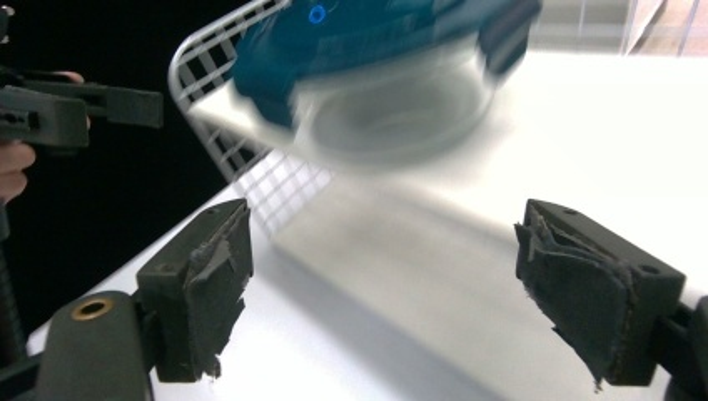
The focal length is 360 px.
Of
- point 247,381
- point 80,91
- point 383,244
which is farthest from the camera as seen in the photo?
point 383,244

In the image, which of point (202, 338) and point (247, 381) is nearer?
point (202, 338)

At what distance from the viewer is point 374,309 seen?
0.36 metres

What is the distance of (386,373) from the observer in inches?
12.60

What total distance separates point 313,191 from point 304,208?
1.28 inches

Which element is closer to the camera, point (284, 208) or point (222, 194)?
point (284, 208)

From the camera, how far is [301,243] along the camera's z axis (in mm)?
444

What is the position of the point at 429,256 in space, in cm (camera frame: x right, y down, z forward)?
(8.0, 5.7, 37.7)

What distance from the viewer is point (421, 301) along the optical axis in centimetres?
34.4

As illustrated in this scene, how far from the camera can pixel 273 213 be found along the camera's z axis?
0.50 m

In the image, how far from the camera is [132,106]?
0.797ft

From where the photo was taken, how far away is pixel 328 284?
0.40 metres

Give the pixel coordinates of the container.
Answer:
(388, 82)

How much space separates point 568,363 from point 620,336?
0.836ft

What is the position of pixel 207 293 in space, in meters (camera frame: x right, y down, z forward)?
(-0.029, 0.018, 0.072)

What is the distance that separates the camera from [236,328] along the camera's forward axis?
39.7cm

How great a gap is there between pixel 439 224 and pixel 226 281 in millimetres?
345
